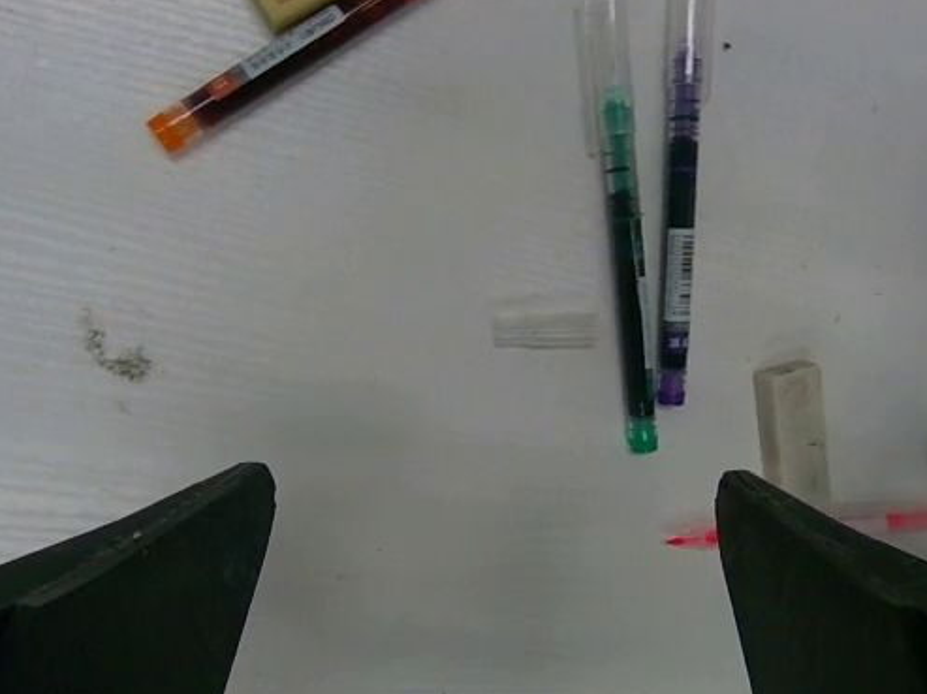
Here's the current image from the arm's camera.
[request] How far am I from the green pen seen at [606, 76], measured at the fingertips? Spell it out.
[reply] five inches
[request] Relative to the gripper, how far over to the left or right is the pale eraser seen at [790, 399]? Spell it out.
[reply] four inches right
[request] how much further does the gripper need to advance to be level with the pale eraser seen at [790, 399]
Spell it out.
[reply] three inches
